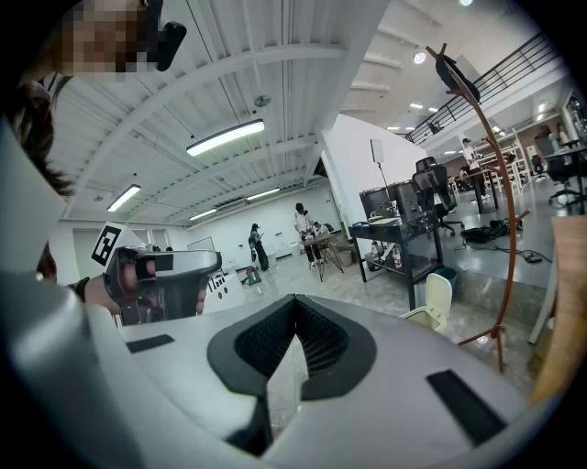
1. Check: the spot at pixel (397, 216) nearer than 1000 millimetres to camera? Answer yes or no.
no
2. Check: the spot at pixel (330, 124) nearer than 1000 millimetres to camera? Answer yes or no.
no
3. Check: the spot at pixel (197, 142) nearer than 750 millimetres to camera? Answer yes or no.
no
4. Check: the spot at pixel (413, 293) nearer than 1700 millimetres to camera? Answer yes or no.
yes
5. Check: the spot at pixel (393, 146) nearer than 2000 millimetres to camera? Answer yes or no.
no
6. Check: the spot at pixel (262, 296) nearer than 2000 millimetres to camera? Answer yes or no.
no
